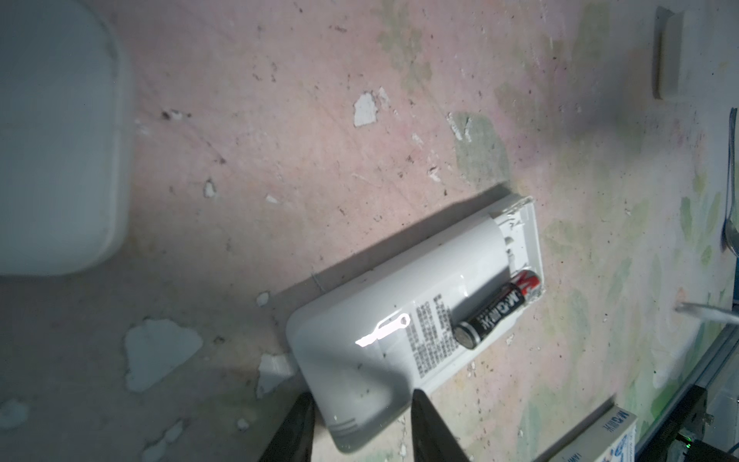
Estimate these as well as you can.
move needed by the fingertips to reach the battery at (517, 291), gripper frame
[1] 3 in left, 1 in up, 1 in forward [2] 3 in left, 1 in down, 1 in forward [3] 3 in right, 1 in down, 1 in forward [4] 3 in right, 1 in up, 1 in forward
Answer: [4]
